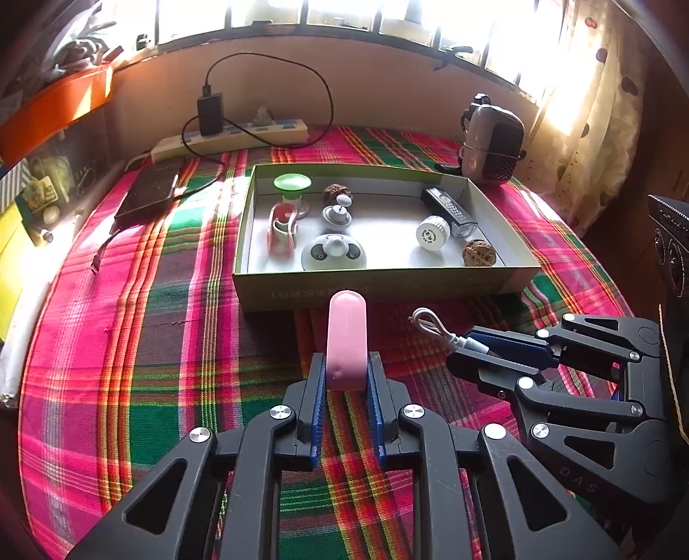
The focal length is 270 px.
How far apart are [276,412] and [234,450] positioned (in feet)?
0.063

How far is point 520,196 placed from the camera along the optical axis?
37.9 centimetres

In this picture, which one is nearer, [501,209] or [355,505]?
[355,505]

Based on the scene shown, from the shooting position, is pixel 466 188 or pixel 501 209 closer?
pixel 466 188

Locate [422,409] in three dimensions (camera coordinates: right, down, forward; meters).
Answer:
(0.026, 0.038, 0.079)

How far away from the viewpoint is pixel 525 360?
118mm

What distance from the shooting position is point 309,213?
0.235 metres

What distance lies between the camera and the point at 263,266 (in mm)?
186

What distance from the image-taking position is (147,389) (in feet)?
0.392

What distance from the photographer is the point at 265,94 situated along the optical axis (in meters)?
0.374

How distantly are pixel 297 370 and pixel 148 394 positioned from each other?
0.312 feet

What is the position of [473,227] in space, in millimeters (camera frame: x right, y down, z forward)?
(126, -64, 232)

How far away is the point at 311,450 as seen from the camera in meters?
0.068

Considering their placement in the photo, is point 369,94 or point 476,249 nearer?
point 476,249

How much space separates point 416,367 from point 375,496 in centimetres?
8.1

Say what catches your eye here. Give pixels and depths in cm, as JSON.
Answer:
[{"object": "grey speaker", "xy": [493, 144], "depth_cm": 29.2}, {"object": "power strip", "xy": [233, 140], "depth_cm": 32.6}, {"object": "shallow green box", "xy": [388, 284], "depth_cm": 15.9}, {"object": "plaid cloth", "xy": [172, 345], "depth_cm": 14.1}]

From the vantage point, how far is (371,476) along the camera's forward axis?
0.111 m

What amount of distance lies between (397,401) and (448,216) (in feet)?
0.667
